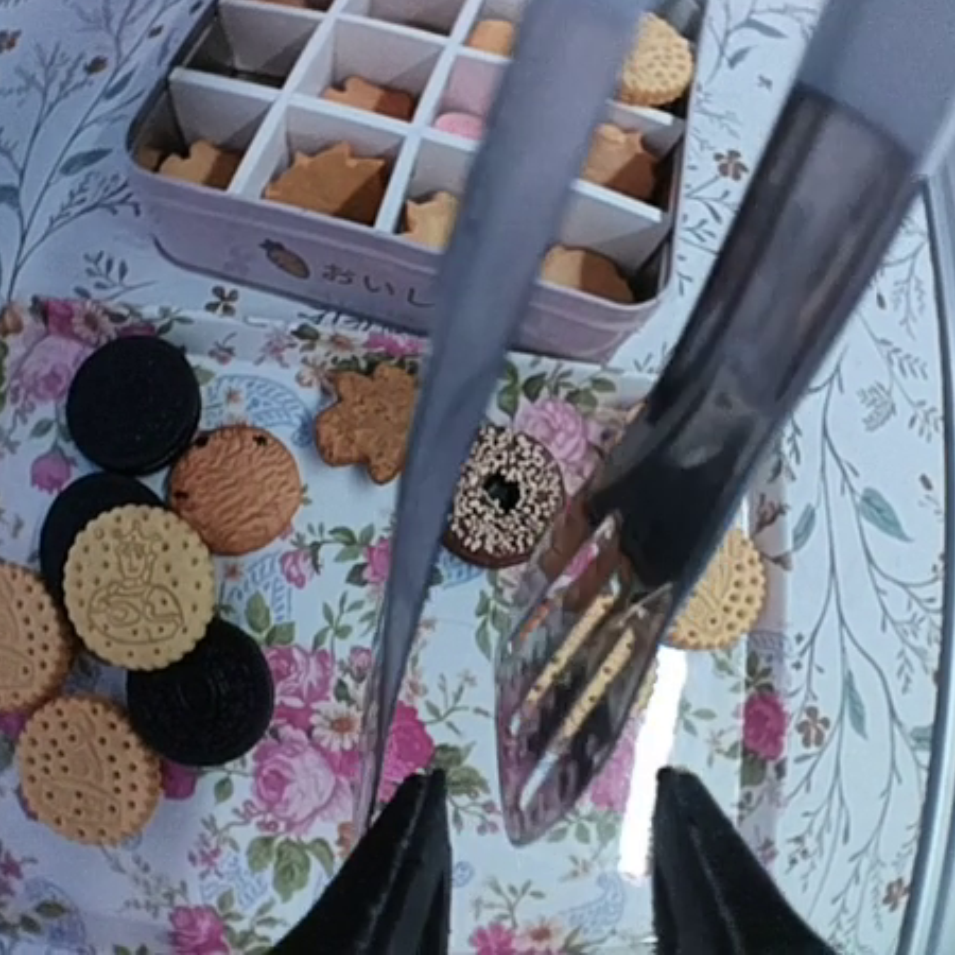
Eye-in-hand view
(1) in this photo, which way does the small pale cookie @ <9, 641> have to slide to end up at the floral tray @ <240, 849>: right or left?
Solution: Right.
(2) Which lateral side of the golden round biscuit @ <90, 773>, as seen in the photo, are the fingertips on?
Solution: Right.
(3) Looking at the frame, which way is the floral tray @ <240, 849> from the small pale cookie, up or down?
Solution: Down.
